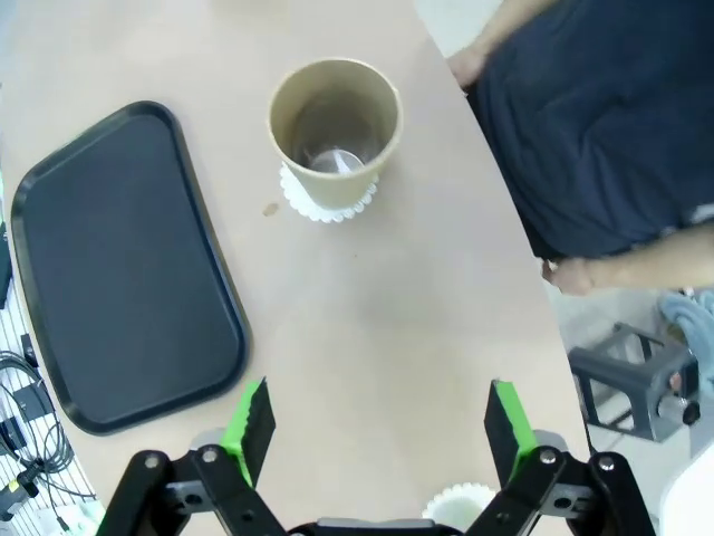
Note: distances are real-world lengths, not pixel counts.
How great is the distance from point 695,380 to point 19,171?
1.682 meters

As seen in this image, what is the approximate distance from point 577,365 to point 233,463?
144.8cm

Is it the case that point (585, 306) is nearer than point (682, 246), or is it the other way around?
point (682, 246)

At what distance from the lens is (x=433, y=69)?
0.404 metres

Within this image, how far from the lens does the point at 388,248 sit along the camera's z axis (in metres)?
0.398

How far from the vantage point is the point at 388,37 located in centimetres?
40.3

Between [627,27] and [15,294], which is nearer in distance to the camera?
[627,27]

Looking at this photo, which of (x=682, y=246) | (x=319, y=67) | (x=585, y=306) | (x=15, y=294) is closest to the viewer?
(x=319, y=67)

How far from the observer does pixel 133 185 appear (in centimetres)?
38.7

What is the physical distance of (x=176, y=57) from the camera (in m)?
0.393

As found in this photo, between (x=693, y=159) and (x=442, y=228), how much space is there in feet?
0.876

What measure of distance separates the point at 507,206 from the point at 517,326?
0.424 ft

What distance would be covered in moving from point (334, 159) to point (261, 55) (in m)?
0.157

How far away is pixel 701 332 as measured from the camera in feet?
3.519

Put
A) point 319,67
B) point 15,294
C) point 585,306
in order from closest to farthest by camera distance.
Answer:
point 319,67 → point 15,294 → point 585,306

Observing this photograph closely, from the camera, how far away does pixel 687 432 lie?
137.3 cm

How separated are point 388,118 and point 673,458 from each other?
2.115 meters

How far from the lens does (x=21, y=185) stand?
0.371 metres

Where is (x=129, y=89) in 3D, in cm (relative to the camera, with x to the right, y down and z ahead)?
(-27.7, -23.2, 39.0)

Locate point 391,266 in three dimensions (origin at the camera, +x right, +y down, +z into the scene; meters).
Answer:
(0.032, -0.015, 0.398)

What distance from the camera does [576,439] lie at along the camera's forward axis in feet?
1.331

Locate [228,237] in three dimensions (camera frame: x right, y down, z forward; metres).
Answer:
(-0.133, -0.045, 0.392)

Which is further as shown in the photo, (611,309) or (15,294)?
(611,309)
